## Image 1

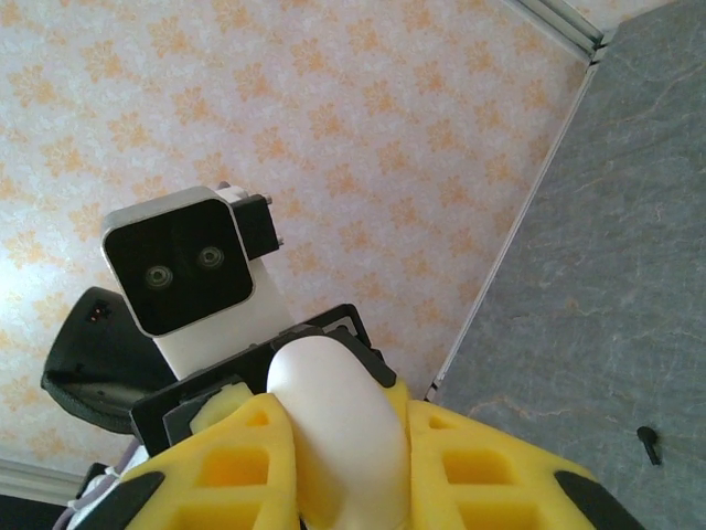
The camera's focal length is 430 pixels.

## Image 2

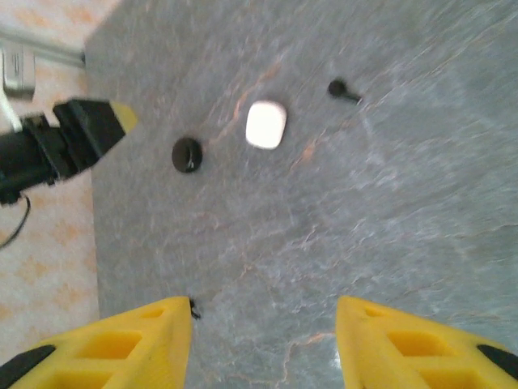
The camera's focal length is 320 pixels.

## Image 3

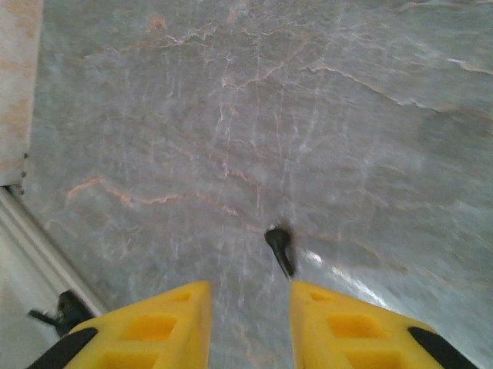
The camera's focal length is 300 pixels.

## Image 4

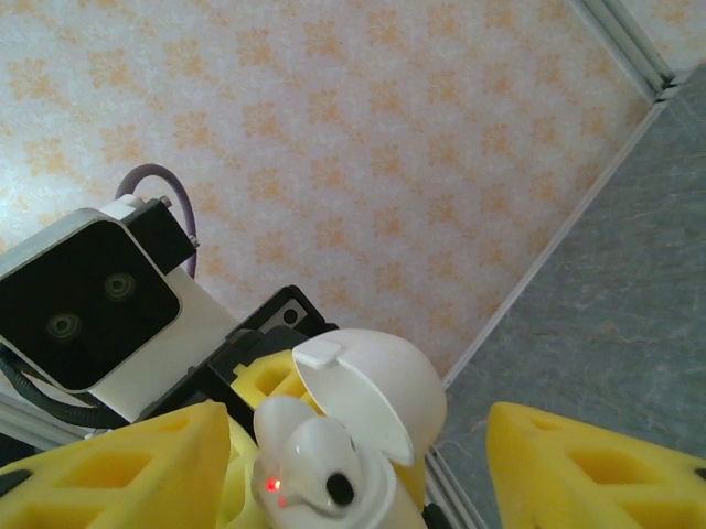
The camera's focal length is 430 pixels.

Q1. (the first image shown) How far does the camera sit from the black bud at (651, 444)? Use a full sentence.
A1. The range from the camera to the black bud at (651, 444) is 38.5 centimetres.

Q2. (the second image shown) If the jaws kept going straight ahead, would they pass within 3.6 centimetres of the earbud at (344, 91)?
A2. Nope.

